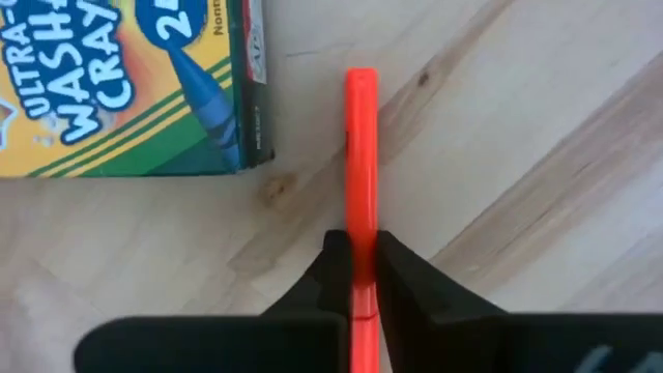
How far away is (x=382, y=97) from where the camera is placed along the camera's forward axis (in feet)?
0.320

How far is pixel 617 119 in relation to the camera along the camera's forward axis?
0.098 meters

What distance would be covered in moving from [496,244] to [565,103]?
4.7cm

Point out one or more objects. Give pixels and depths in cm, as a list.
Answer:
- orange pencil (361, 155): 9.4 cm
- crayon box (123, 84): 7.3 cm

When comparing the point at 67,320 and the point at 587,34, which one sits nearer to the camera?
the point at 587,34

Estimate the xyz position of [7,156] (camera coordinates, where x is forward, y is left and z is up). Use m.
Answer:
(0.077, 0.076, 0.008)

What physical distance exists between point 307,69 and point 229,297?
7.8 cm

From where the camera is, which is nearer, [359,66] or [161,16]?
[161,16]

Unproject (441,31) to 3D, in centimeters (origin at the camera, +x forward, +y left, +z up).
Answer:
(9.3, -3.0, 4.4)

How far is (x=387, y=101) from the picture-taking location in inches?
3.84

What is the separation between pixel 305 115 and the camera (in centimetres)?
9.9

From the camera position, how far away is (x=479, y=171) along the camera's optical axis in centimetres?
10.2

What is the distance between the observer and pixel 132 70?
0.072 metres

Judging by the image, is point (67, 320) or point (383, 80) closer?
point (383, 80)

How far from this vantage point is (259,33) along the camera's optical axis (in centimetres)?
8.4

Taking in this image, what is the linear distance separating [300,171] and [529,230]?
0.247 feet

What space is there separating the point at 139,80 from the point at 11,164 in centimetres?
3.8

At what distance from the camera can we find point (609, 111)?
0.320 feet
